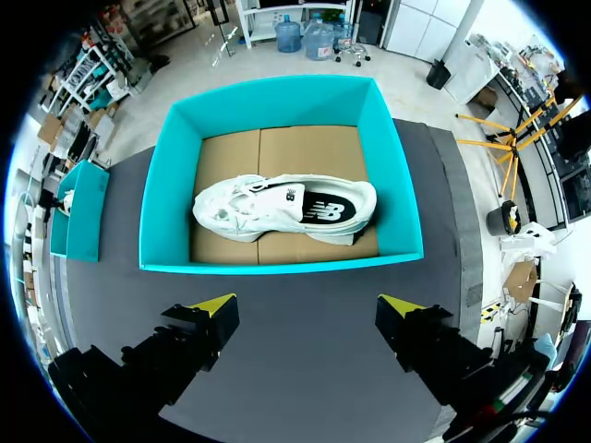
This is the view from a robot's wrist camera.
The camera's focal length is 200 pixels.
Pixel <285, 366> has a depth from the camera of 29.5 centimetres.
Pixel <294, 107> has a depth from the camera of 31.5 centimetres.
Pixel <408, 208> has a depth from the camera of 21.2 centimetres.
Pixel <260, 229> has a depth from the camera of 26.2 centimetres.
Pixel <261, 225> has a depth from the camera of 25.4 centimetres.
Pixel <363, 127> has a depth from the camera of 33.7 centimetres.
